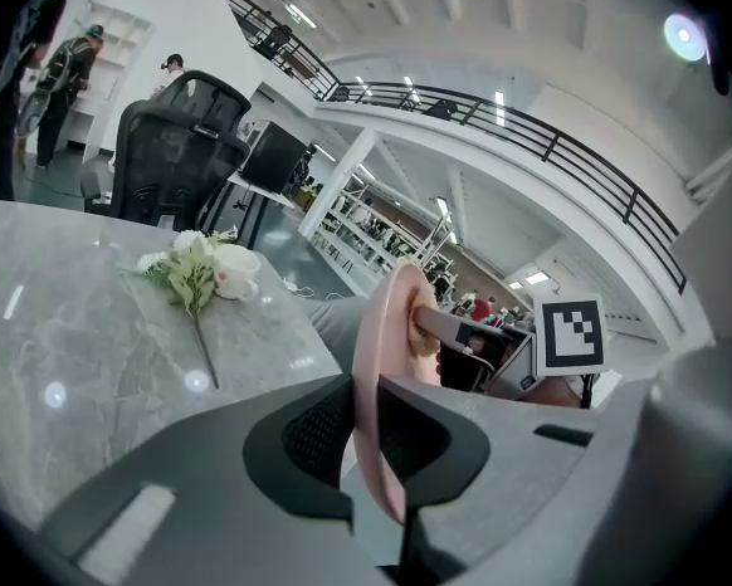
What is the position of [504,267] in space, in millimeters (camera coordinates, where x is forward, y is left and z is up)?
(4354, -3679, 647)

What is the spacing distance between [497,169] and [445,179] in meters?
1.67

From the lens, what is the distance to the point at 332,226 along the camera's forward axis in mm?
3569

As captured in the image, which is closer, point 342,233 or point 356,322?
point 356,322

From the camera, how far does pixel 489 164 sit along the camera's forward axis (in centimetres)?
179.8

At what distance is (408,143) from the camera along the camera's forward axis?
248.7cm

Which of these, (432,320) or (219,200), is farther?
(219,200)

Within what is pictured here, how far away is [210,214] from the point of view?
48.73 inches

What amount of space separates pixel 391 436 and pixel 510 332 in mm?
142

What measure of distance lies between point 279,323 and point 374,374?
39.1cm

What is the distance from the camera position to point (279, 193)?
1383mm

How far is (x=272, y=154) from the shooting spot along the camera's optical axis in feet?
3.65

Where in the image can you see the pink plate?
(380,342)

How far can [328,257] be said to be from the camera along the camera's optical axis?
11.595 ft

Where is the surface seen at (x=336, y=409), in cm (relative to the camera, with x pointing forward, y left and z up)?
(8.7, 1.5, -5.9)

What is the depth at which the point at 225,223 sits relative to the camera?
1.90 m

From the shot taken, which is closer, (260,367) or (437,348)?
(437,348)

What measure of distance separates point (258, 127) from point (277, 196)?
57.7cm
